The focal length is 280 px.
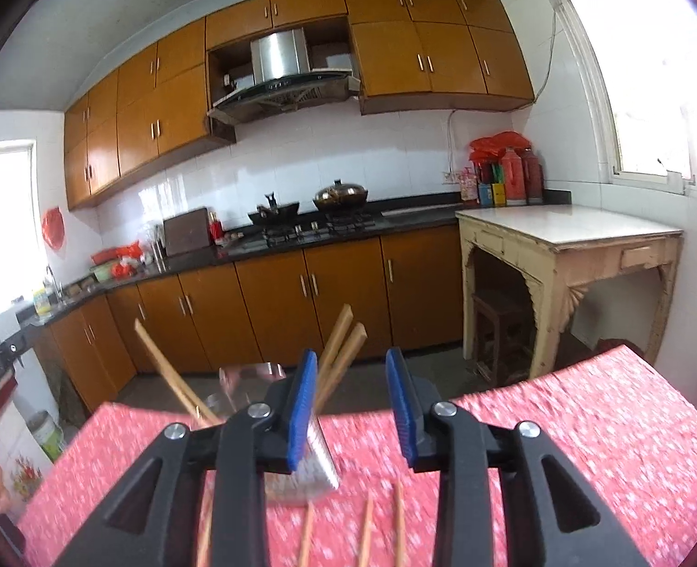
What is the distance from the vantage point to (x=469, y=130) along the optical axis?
1.644 metres

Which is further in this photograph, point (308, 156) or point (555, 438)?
point (308, 156)

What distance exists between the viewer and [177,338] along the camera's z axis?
1.523m

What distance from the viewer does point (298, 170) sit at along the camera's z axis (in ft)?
5.754

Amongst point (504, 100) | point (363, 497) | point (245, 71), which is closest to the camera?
point (363, 497)

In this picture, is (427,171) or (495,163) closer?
(495,163)

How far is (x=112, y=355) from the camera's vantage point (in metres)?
1.413

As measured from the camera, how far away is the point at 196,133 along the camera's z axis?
1.323m

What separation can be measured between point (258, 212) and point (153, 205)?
114.5 centimetres

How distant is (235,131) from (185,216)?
70.6 cm

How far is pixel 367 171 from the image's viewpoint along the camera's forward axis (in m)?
1.757

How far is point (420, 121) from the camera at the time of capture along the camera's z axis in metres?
1.642

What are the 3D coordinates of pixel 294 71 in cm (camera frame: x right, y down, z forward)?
(-31.5, -121.6, 127.8)

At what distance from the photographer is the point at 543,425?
11.94 inches

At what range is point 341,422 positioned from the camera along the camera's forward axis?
0.406 meters

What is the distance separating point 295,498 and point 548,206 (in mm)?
1529

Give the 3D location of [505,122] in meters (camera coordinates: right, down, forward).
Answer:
(1.149, -1.188, 1.606)

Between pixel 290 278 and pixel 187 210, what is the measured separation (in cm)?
114.3

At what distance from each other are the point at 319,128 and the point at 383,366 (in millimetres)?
1536

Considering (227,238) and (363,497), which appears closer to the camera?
(363,497)

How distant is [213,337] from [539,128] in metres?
2.416

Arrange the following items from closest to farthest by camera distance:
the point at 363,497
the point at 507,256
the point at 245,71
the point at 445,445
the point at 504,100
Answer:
the point at 445,445
the point at 363,497
the point at 507,256
the point at 504,100
the point at 245,71

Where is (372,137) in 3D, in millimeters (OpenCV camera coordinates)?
(156, -961, 1685)
